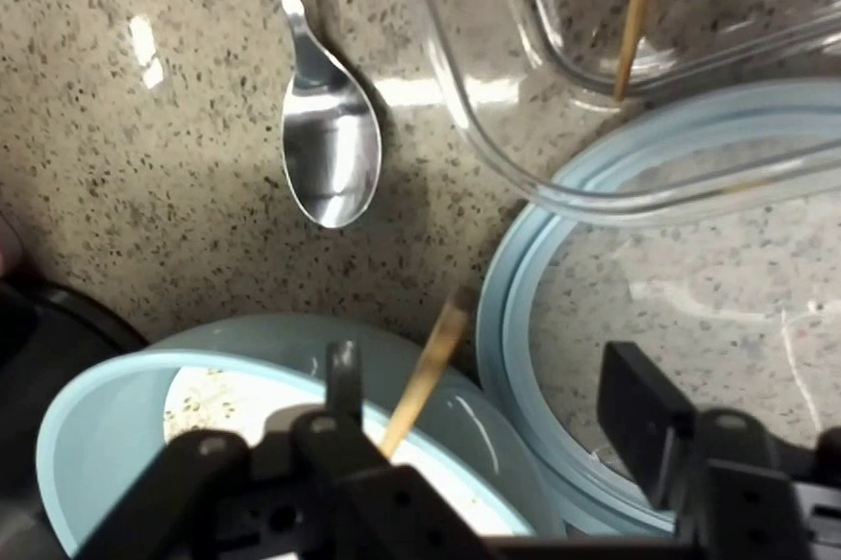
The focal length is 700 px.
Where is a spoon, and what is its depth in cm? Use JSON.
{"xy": [333, 148], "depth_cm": 24.1}
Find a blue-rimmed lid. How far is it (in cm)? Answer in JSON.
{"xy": [507, 306], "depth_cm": 25.9}
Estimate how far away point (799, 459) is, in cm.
12.3
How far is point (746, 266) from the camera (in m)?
0.228
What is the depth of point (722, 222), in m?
0.223
